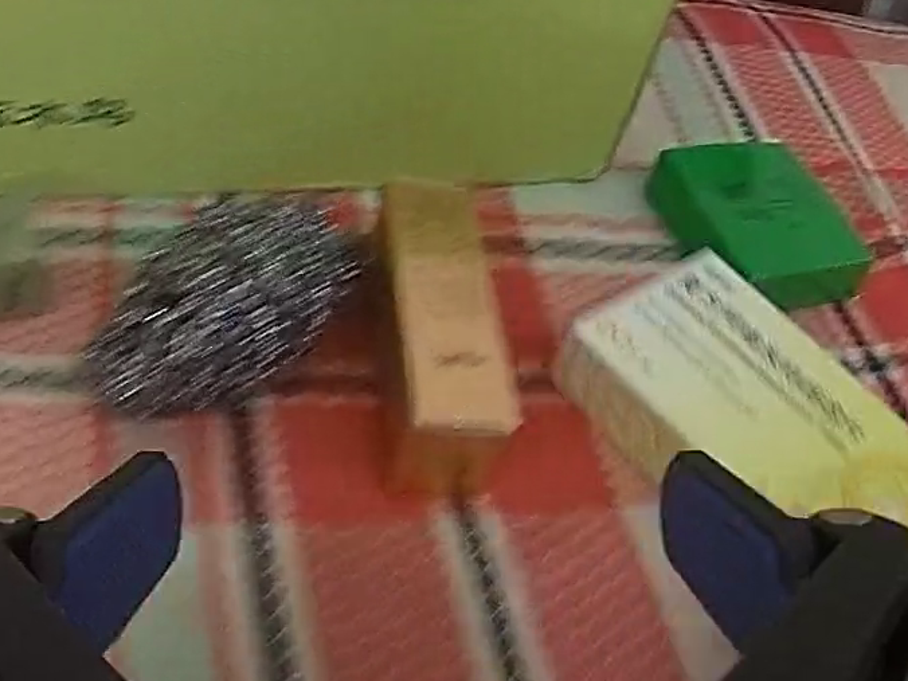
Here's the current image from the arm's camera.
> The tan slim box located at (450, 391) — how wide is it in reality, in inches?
1.1
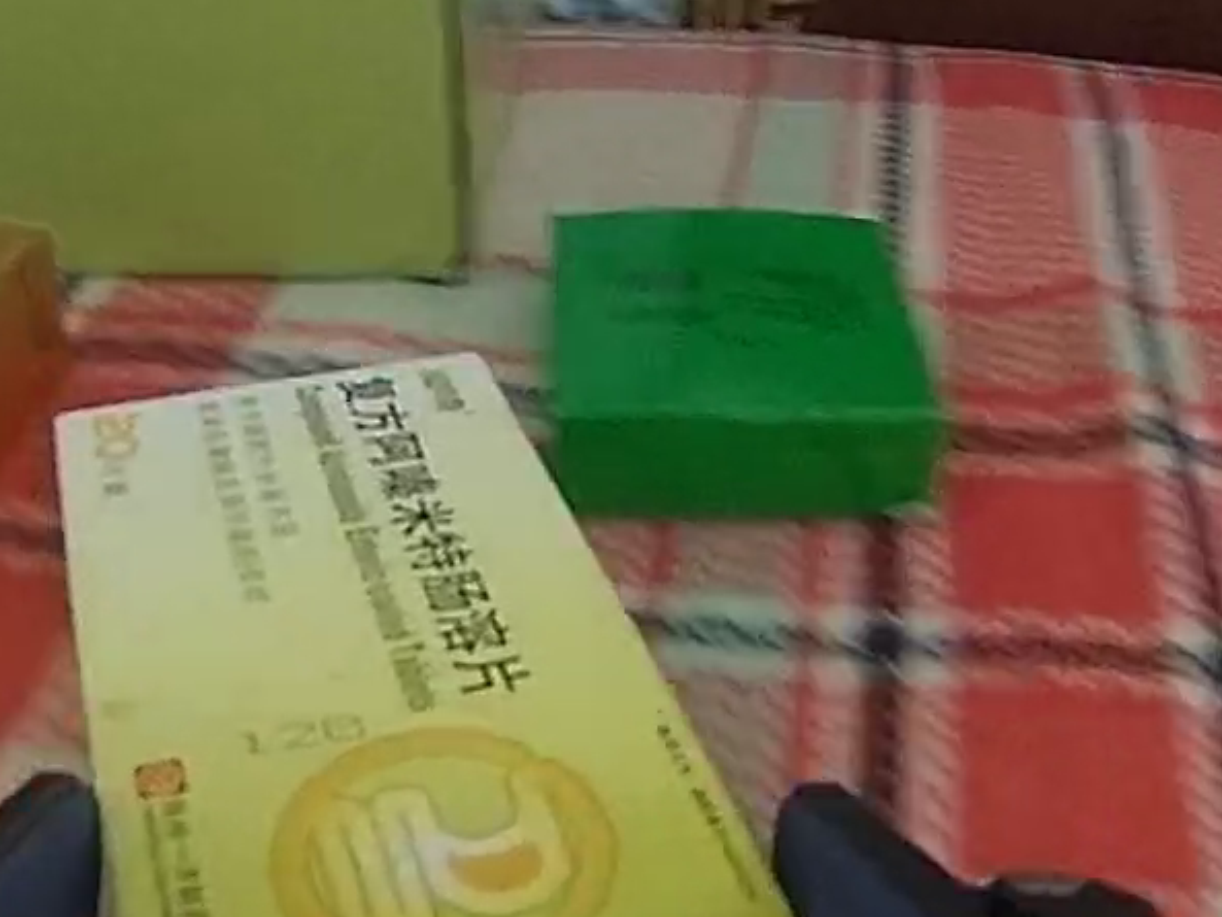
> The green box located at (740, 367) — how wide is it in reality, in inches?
2.3
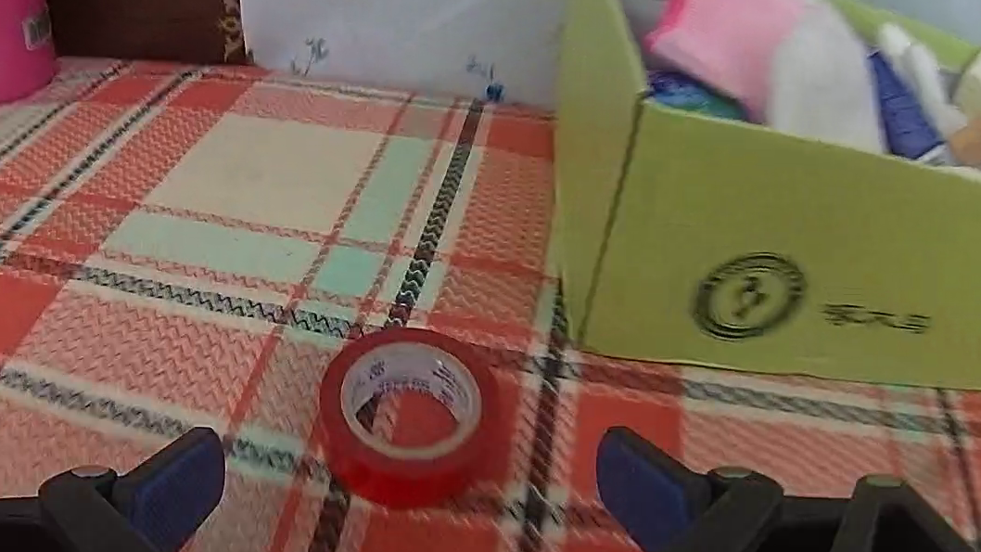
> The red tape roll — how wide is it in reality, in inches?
1.8
